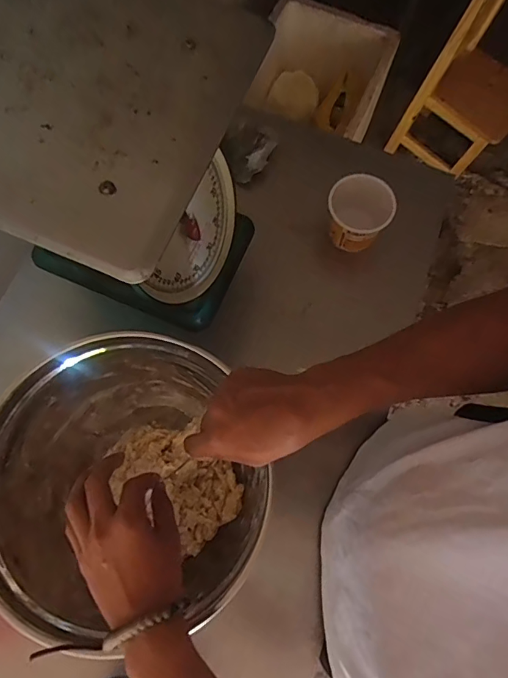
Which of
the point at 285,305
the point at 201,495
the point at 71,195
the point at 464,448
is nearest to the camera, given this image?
the point at 464,448

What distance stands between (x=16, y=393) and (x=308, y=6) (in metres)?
1.46

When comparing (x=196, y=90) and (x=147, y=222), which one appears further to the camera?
(x=196, y=90)

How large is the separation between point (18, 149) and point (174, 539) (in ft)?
1.23

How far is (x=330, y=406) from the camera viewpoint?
38.2 centimetres

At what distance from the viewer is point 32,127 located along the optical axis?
1.348ft

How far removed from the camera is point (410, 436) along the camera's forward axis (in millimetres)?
464

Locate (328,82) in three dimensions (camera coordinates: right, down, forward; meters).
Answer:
(0.256, -0.887, 1.558)

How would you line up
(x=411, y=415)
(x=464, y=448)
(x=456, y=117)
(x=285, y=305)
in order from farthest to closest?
1. (x=456, y=117)
2. (x=285, y=305)
3. (x=411, y=415)
4. (x=464, y=448)

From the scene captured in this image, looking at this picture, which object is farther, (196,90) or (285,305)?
(285,305)

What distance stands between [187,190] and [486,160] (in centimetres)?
157.7

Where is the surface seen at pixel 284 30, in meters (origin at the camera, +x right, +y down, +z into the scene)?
(0.099, -1.007, 1.471)

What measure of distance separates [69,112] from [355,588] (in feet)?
1.71

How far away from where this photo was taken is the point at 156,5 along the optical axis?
0.45 meters

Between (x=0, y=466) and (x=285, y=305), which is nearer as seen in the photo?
(x=0, y=466)

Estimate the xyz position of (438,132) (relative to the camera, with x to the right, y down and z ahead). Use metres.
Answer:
(0.620, -0.696, 1.519)

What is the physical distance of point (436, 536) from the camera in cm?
30.6

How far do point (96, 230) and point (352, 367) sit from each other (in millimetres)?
250

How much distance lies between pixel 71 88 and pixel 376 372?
1.263ft

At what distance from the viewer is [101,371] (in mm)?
568

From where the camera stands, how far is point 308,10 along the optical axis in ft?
4.54

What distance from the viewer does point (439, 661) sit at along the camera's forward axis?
287 millimetres

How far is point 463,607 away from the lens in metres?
0.28
